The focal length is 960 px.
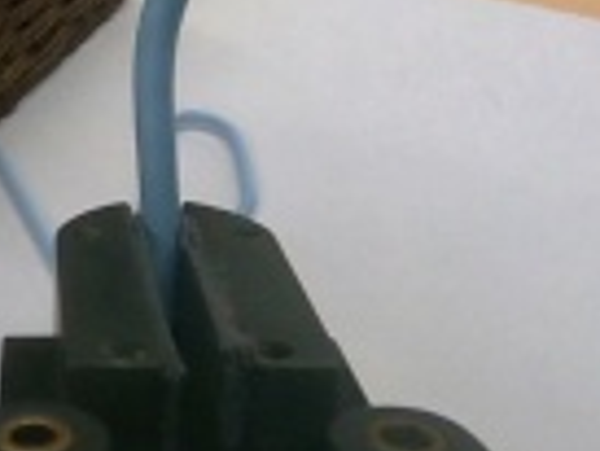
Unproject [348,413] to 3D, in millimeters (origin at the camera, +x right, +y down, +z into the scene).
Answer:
(3, 15, 77)

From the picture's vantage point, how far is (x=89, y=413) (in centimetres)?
7.5

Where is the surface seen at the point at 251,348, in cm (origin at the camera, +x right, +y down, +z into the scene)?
(-0.4, 1.0, 8.0)

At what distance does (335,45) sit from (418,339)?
0.463 ft

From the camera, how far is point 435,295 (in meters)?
0.314

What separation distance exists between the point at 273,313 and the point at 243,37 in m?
0.331

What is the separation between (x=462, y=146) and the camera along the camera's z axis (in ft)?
1.154

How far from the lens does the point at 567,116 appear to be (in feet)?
1.168

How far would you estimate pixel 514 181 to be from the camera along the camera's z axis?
34.0 centimetres

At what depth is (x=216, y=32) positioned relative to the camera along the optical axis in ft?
1.342

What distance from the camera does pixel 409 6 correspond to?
403 millimetres

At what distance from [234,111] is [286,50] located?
0.123 ft

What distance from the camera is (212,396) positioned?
0.081m

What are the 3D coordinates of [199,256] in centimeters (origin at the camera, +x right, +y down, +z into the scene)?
(-1.0, 0.3, 9.7)

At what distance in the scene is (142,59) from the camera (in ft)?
0.355
